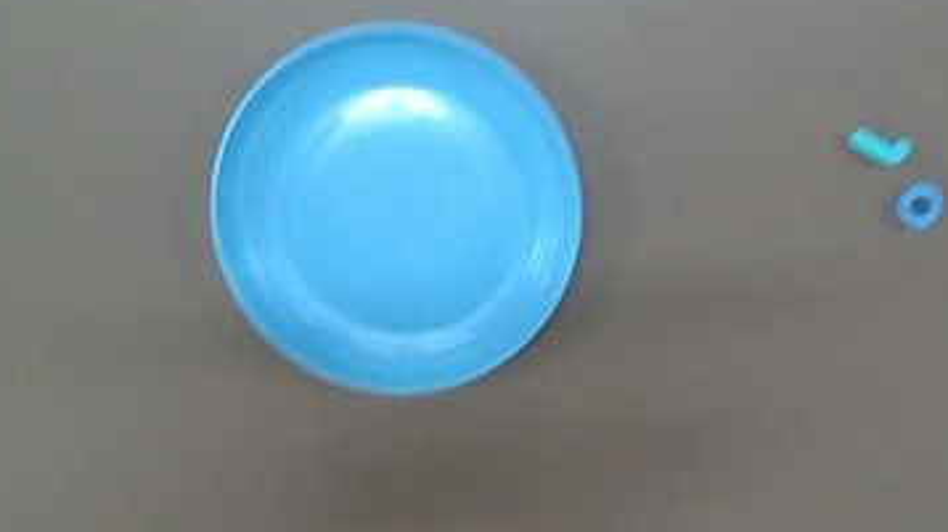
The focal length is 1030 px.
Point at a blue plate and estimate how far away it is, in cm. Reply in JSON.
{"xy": [398, 197], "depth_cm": 56.6}
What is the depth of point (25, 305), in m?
0.579
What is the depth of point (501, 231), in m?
0.571
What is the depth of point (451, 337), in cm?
58.1
